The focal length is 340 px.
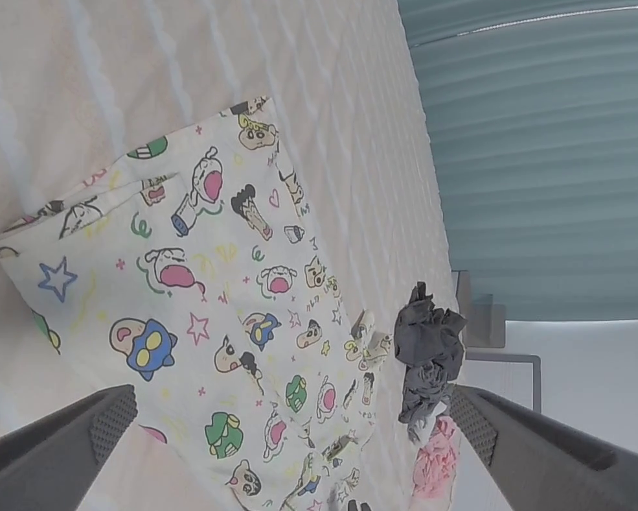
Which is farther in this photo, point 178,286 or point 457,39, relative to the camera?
point 457,39

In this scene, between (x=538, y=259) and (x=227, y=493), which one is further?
(x=538, y=259)

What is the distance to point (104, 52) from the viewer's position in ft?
0.635

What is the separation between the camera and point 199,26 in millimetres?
275

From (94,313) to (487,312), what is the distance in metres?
2.217

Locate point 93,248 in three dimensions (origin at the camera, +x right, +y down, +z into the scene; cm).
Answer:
(-13.4, -0.2, 17.5)

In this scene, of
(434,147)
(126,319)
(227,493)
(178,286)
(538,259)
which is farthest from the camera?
(538,259)

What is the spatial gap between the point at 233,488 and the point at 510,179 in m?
1.693

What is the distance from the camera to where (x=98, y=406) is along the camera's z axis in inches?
2.72

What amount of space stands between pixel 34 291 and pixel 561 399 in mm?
2043

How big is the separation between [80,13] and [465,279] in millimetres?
2138

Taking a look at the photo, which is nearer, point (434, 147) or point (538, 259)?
point (434, 147)

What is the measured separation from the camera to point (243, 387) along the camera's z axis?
1.017 ft

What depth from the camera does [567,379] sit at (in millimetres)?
1522

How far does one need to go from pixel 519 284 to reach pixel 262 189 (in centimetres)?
196.4

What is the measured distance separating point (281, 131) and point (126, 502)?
1.342 feet

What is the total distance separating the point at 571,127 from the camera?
48.59 inches

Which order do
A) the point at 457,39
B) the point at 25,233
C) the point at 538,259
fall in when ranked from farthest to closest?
the point at 538,259 > the point at 457,39 > the point at 25,233

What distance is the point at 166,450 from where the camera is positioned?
24.1cm

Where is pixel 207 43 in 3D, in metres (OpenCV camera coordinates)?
(-0.110, -0.213, 0.287)

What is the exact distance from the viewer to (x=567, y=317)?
71.56 inches

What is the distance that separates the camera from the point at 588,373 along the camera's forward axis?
4.890ft

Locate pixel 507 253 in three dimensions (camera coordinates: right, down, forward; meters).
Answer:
(1.054, 0.001, 1.756)
